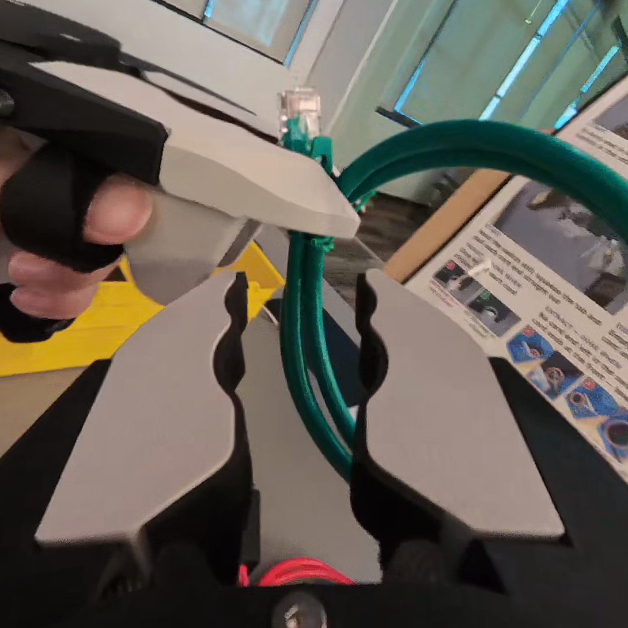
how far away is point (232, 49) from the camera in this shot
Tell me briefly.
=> 2933 mm from the camera.
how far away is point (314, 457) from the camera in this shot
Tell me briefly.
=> 439 mm from the camera.
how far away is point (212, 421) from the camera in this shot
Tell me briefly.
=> 80 mm from the camera.
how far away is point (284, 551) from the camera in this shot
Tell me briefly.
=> 351 mm from the camera.
